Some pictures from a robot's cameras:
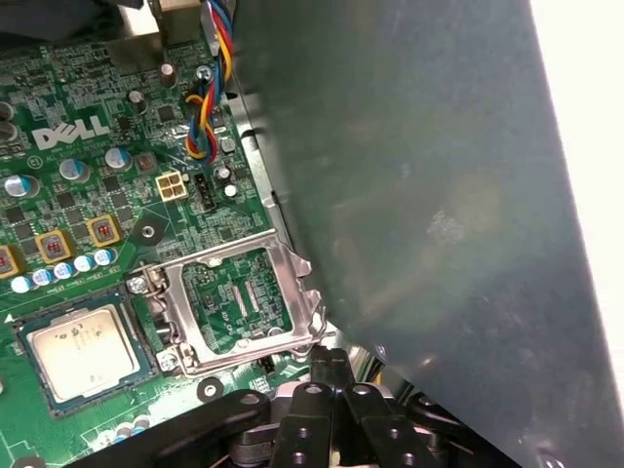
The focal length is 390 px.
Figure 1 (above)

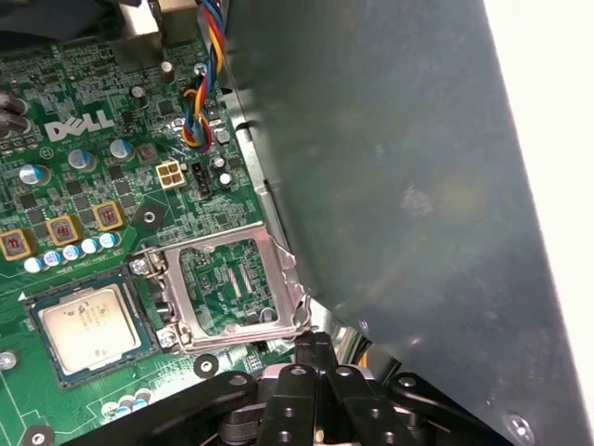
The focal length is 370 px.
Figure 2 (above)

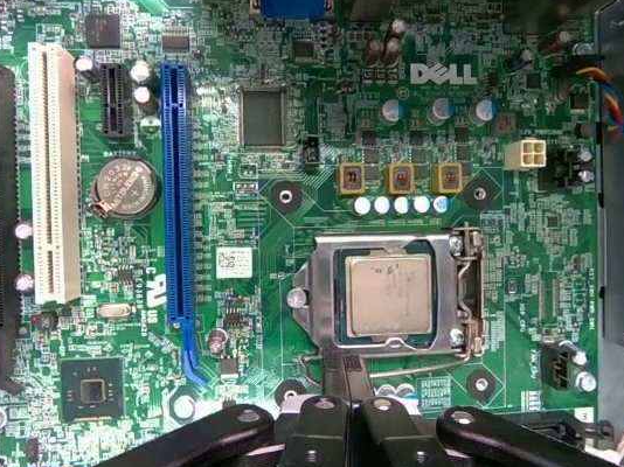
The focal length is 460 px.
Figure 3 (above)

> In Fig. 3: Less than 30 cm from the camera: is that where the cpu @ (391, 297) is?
yes
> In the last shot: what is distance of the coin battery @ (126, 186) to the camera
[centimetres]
16.3 cm.
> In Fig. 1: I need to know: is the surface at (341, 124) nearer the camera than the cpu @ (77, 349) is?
yes
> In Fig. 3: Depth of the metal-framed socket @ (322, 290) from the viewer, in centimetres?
The metal-framed socket @ (322, 290) sits about 17.1 cm away.
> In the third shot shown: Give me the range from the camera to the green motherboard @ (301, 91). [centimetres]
Somewhere near 17.3 cm.
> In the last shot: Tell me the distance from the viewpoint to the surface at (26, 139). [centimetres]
Depth: 16.5 cm.
